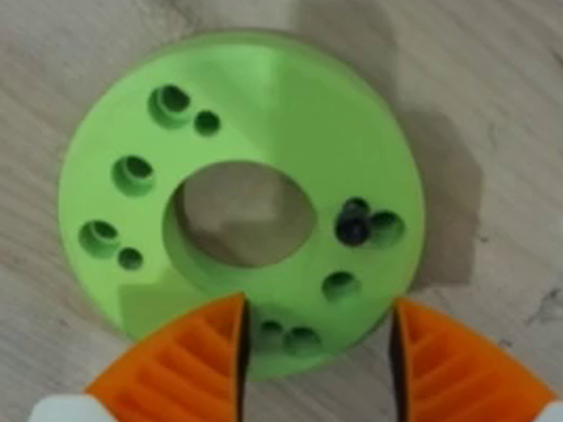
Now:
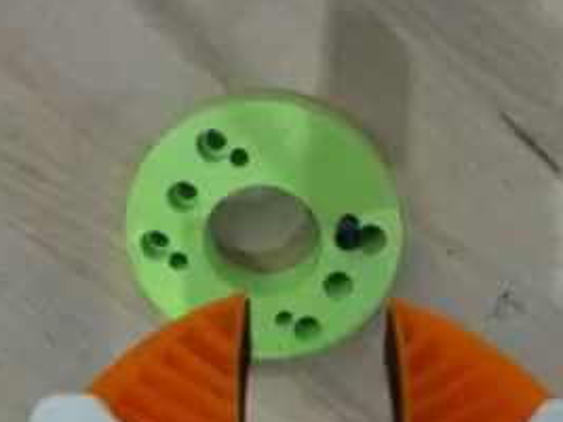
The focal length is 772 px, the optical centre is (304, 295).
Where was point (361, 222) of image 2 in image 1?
[372, 208]
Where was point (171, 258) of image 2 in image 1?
[121, 255]
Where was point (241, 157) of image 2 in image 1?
[209, 122]
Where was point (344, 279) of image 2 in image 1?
[349, 280]
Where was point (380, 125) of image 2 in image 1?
[396, 74]
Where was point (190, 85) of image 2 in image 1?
[140, 21]
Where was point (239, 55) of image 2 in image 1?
out of view
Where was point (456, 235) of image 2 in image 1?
[492, 218]
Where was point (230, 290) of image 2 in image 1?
[200, 293]
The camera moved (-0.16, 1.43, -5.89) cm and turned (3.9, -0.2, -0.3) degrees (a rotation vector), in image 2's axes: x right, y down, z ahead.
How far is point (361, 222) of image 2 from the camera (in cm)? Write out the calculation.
In image 1: (372, 208)
Lens distortion: small
Without the rotation = (372, 208) rotated by (-3.9, 0.2, 0.3) degrees = (375, 261)
Disparity in y = 261 - 222 = 39 px
Pixels from centre = 261 - 295 = -34 px
Depth = (focal length × move down - pixels from centre × move ahead) / disparity = (772 × 1.43 - (-34) × (-5.89)) / 39 = (1103.96 - 200.26) / 39 = 903.7 / 39 = 23.2 cm
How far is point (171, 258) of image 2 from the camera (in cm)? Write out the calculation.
In image 1: (121, 255)
Lens distortion: small
Without the rotation = (121, 255) rotated by (-3.9, 0.2, 0.3) degrees = (124, 307)
Disparity in y = 307 - 258 = 49 px
Pixels from centre = 307 - 295 = 12 px
Depth = (focal length × move down - pixels from centre × move ahead) / disparity = (772 × 1.43 - 12 × (-5.89)) / 49 = (1103.96 - (-70.68)) / 49 = 1174.64 / 49 = 24.0 cm
